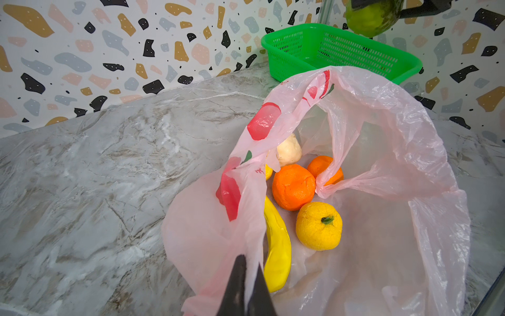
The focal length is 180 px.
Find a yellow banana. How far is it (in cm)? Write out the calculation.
Position in the image: (277, 246)
Endpoints: (268, 244), (291, 244)
Apparent span = 291 - 268 = 23 px
True span: about 3.1 cm
Distance = focal length * true span / apparent span = 180 * 3.1 / 23 = 24.3 cm
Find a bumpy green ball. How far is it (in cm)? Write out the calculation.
Position in the image: (371, 19)
Endpoints: (346, 19), (398, 19)
Apparent span = 398 - 346 = 52 px
True span: about 7.4 cm
Distance = focal length * true span / apparent span = 180 * 7.4 / 52 = 25.6 cm
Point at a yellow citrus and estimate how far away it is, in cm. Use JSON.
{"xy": [318, 226], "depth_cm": 23.9}
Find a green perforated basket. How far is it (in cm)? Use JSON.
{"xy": [347, 46], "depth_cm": 54.6}
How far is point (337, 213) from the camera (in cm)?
25.0
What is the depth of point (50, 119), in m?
0.462
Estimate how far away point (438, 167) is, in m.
0.175
